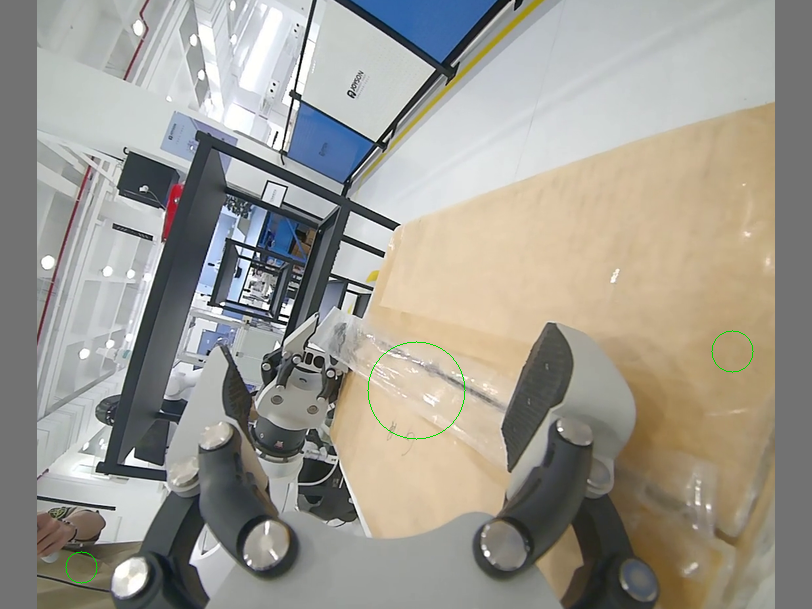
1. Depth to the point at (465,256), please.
About 8.7 inches.
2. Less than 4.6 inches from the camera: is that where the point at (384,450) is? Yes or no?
No.
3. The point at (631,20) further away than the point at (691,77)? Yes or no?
Yes.
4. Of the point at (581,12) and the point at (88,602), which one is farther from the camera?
The point at (581,12).
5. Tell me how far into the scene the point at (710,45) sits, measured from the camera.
About 32.2 inches.
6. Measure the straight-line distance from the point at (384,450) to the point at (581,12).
About 77.1 inches.
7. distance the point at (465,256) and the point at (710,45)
About 48.5 inches.
